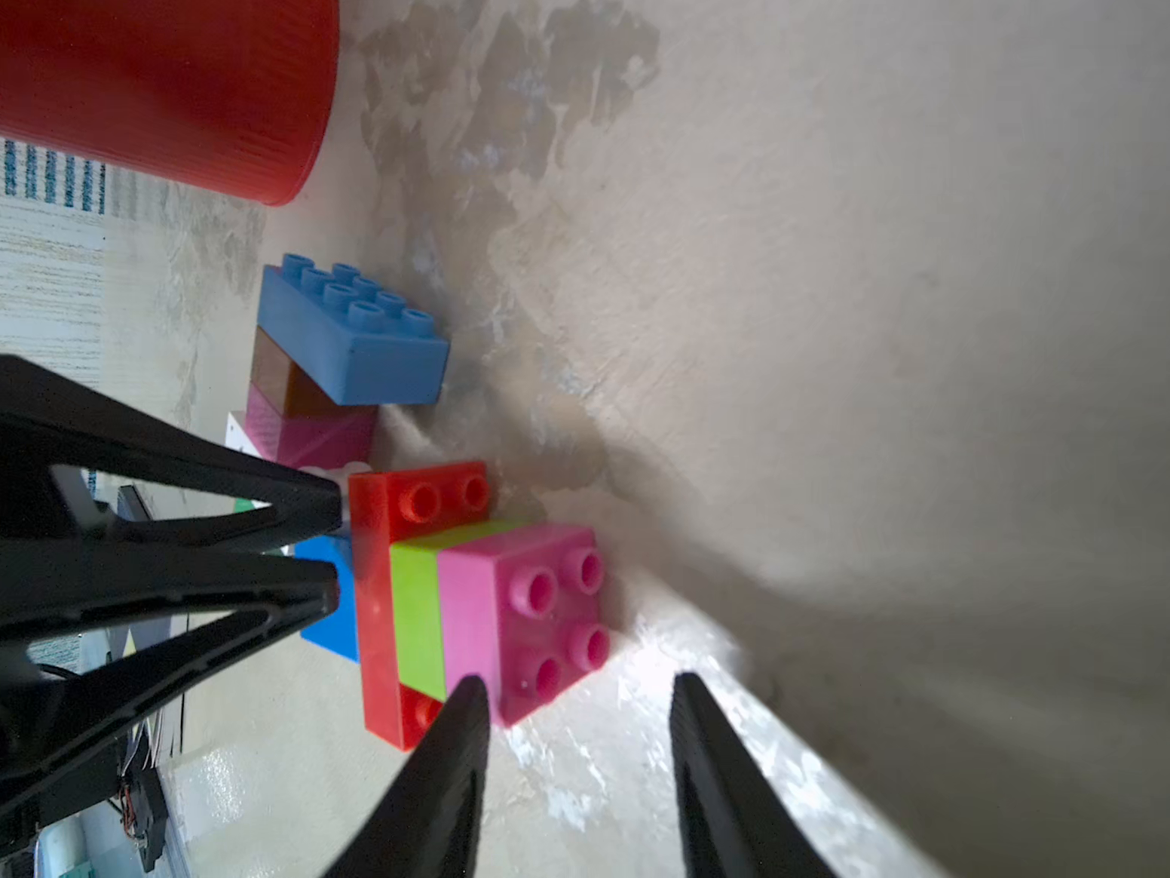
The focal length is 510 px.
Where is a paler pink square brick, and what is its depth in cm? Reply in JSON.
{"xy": [519, 584], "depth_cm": 10.1}
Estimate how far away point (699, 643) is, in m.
0.109
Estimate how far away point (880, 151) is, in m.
0.086
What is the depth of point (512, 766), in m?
0.148
